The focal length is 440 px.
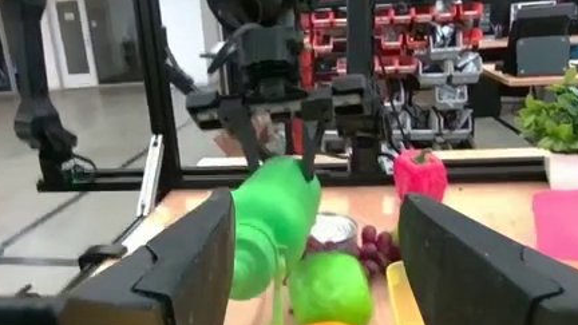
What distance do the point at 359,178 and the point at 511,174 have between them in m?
0.250

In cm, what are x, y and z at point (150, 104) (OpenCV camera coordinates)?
(-24.6, -10.2, 75.3)

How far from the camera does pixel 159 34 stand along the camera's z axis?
726 mm

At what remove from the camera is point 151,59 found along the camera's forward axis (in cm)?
72.7

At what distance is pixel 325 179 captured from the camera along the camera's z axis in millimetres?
767

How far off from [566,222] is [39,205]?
3.088m

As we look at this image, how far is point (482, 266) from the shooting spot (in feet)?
0.232

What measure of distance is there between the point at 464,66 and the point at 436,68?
0.133 meters

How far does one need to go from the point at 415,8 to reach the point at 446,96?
1.555 ft

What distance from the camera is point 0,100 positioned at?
5210 millimetres

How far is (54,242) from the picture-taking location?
237.5 cm

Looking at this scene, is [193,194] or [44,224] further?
[44,224]

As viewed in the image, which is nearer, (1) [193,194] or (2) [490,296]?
(2) [490,296]

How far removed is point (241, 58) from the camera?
1.283 ft

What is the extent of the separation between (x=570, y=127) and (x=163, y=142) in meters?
0.637

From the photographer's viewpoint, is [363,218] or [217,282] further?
[363,218]

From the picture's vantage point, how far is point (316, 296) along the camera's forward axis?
37.9 centimetres

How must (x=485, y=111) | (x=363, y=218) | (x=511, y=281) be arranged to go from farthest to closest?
(x=485, y=111) → (x=363, y=218) → (x=511, y=281)

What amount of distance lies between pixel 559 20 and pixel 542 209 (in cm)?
196.3

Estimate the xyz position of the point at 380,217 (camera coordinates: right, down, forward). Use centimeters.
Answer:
(13.3, 8.0, 64.5)

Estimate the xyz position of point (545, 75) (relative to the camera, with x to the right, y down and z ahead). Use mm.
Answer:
(1249, -426, 2115)

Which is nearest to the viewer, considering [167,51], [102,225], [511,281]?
[511,281]

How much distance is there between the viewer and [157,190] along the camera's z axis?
74.6 cm
